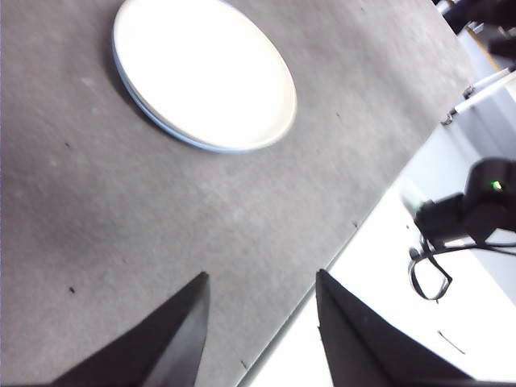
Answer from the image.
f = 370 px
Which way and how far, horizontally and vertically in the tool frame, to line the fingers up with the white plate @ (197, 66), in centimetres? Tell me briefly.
You'd move 7.5 centimetres to the left and 6.1 centimetres up.

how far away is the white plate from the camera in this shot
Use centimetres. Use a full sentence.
From the viewpoint of this photo, the white plate is 40.9 centimetres away.

